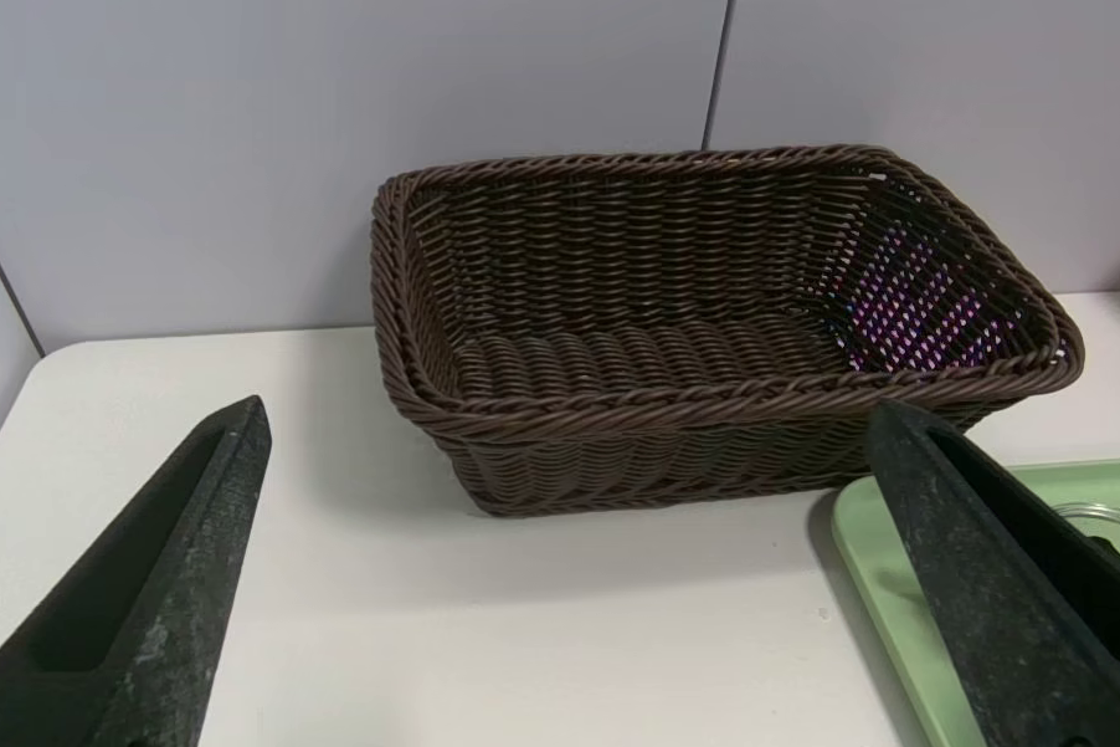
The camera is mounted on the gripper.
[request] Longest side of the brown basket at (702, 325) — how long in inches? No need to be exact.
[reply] 12
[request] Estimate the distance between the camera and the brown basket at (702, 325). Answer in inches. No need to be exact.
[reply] 19
